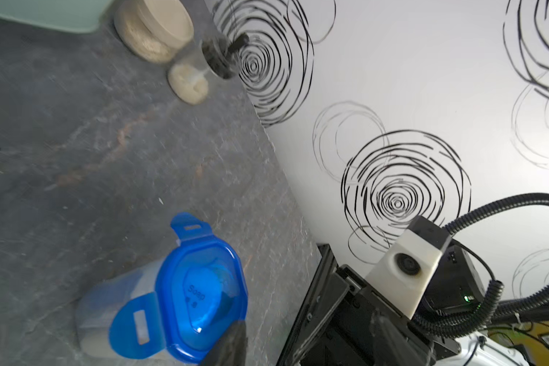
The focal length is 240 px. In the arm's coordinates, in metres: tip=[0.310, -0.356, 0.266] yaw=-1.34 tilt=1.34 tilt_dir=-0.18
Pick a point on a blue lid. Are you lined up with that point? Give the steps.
Blue lid: at (200, 282)
Where the gripper would land, going straight down: (137, 340)
Offset right in the picture: about 0.029 m
Offset up in the picture: about 0.038 m
Picture right, in the arm's axes = (cos(yaw), sin(yaw)) = (cos(-1.34), sin(-1.34)) = (0.229, -0.973)
Picture up, in the arm's axes = (-sin(yaw), cos(yaw)) = (0.973, 0.229)
Move = offset right * picture right + offset up * picture up = 0.029 * (0.229, -0.973) + 0.038 * (0.973, 0.229) = (0.044, -0.020) m
New position = tip + move = (0.310, -0.356) + (0.044, -0.020) = (0.354, -0.376) m
Distance to move = sqrt(0.044^2 + (-0.020)^2) = 0.048 m
Lined up (within 0.02 m)? 0.048 >= 0.02, so no
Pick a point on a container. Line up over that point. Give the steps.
Container: at (152, 19)
Where the gripper would land, going straight down: (137, 340)
Offset right in the picture: about -0.078 m, after correcting for the viewing angle (in raw pixels, the point is right of the landing spot)
Offset up in the picture: about 0.344 m
Picture right, in the arm's axes = (cos(yaw), sin(yaw)) = (cos(-1.34), sin(-1.34)) = (0.229, -0.973)
Picture up, in the arm's axes = (-sin(yaw), cos(yaw)) = (0.973, 0.229)
Move = offset right * picture right + offset up * picture up = -0.078 * (0.229, -0.973) + 0.344 * (0.973, 0.229) = (0.317, 0.155) m
New position = tip + move = (0.310, -0.356) + (0.317, 0.155) = (0.627, -0.201) m
Distance to move = sqrt(0.317^2 + 0.155^2) = 0.353 m
Lined up before moving (within 0.02 m)? 0.353 >= 0.02, so no
